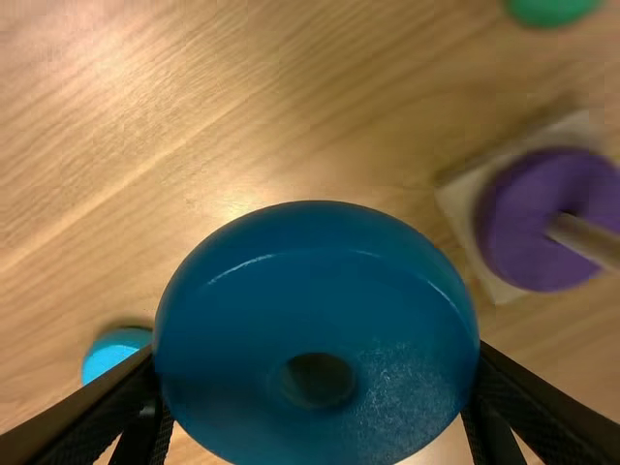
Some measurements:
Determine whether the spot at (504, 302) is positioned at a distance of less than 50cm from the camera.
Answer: yes
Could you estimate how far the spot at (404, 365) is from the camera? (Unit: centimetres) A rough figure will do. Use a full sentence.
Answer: The distance between the lens and the spot at (404, 365) is 7cm.
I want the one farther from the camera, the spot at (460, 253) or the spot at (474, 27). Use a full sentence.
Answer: Given the spot at (460, 253) and the spot at (474, 27), the farther one from the lens is the spot at (460, 253).
